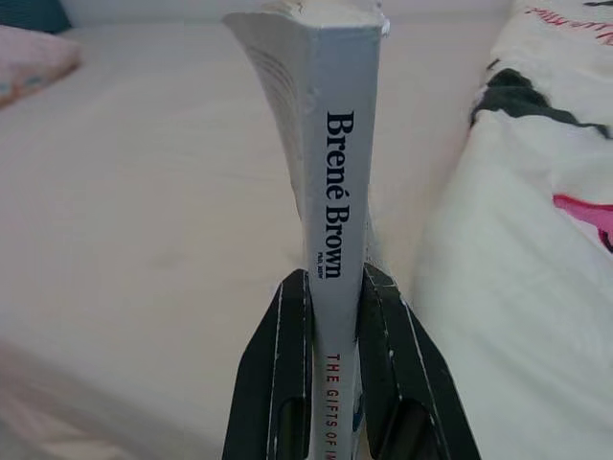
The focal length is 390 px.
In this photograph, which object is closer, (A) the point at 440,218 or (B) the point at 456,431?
(B) the point at 456,431

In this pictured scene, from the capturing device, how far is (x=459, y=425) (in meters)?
0.063

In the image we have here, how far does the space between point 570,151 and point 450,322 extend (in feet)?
0.610

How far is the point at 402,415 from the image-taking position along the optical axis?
6.8 centimetres

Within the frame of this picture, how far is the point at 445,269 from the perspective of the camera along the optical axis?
0.732 feet

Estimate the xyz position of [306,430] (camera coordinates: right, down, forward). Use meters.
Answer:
(-0.001, 0.035, 0.070)

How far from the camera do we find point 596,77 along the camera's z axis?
381 mm

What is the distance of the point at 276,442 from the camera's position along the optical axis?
0.203 feet

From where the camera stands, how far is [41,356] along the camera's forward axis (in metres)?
0.414

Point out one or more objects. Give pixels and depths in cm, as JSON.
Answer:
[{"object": "grey paperback book", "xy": [331, 172], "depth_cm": 7.3}]

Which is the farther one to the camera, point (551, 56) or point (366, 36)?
point (551, 56)

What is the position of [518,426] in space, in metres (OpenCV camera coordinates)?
(0.084, 0.079, 0.160)

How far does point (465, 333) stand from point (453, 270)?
0.041 meters

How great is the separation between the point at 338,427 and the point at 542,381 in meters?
0.103

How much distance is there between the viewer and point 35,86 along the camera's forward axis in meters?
0.904

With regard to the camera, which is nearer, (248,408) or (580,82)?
(248,408)

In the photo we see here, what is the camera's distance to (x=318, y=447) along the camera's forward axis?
126 millimetres

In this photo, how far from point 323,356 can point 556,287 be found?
0.158 meters
